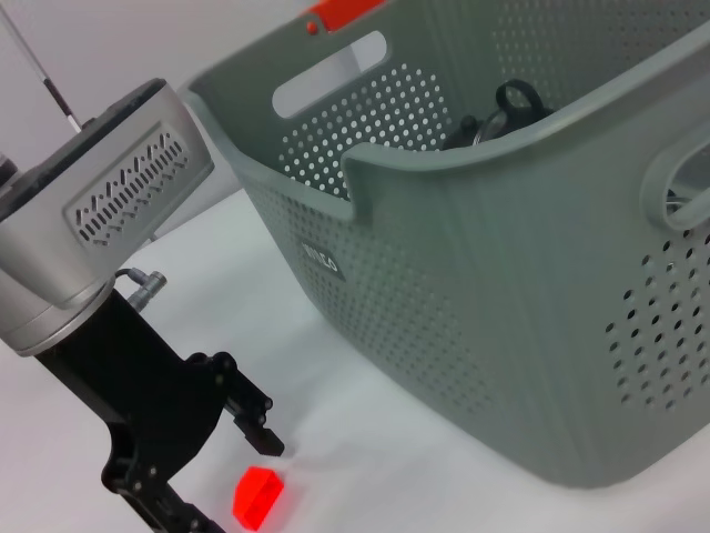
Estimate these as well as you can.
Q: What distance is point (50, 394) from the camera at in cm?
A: About 60.2 cm.
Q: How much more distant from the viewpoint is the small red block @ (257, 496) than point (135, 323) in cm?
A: The gap is 8.0 cm.
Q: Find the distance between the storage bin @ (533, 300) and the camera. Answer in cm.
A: About 23.8 cm from the camera.
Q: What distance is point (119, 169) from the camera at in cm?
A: I'd say 28.0 cm.
